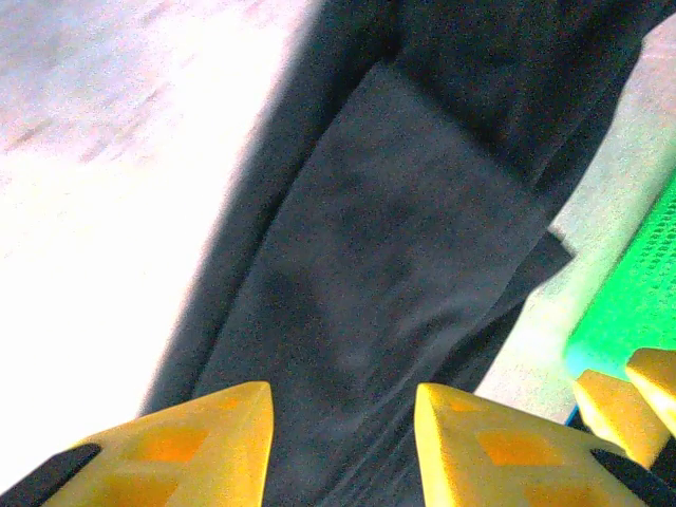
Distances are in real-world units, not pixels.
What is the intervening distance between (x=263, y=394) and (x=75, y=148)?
82 millimetres

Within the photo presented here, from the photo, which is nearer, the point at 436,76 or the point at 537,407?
the point at 436,76

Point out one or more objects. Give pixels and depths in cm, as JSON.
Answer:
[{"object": "folded black cloth", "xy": [390, 263], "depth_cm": 17.0}]

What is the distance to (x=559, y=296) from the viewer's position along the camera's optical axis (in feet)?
1.207

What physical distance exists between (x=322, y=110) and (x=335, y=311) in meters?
0.078

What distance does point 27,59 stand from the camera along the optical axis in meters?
0.096

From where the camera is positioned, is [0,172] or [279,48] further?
[279,48]

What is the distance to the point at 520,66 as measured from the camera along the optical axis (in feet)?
0.658

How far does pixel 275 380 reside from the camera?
0.550 ft

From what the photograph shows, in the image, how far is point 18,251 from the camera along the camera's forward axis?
10.9cm

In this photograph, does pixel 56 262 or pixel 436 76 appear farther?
pixel 436 76

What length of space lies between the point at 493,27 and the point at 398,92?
8.2 cm

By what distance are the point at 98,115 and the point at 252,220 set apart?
57 millimetres

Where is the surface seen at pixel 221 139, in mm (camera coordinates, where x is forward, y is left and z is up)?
(131, 37, 36)

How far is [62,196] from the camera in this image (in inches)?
4.34

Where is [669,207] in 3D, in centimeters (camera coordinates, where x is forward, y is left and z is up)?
(42.1, -34.3, 4.7)

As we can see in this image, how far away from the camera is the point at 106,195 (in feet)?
0.382

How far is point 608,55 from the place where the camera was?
22.9cm
